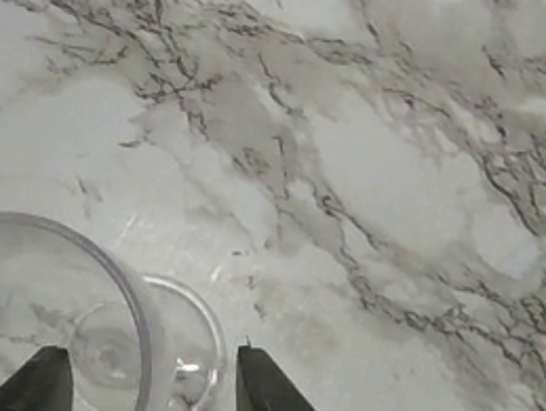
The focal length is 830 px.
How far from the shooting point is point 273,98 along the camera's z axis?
36.5cm

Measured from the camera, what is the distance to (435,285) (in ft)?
1.153

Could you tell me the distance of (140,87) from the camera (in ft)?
1.194

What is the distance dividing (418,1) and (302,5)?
0.050 metres

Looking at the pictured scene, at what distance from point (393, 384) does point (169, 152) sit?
5.36 inches

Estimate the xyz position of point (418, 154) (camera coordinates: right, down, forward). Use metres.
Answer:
(0.061, -0.021, 0.362)

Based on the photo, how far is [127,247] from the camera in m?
0.351

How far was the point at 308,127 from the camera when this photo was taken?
363 mm

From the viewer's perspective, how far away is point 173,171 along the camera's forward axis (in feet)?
1.173

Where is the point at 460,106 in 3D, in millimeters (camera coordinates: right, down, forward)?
(79, -42, 366)

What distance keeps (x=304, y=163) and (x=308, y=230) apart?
29 millimetres

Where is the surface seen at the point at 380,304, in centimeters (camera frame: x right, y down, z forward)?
(4.4, 4.2, 34.9)

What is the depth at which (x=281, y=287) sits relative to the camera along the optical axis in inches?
13.76

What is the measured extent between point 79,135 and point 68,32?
0.157ft

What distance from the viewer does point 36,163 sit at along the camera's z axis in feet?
1.170

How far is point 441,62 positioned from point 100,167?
0.507ft

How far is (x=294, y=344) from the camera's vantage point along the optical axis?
1.132 feet

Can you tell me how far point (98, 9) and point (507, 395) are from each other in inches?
9.51
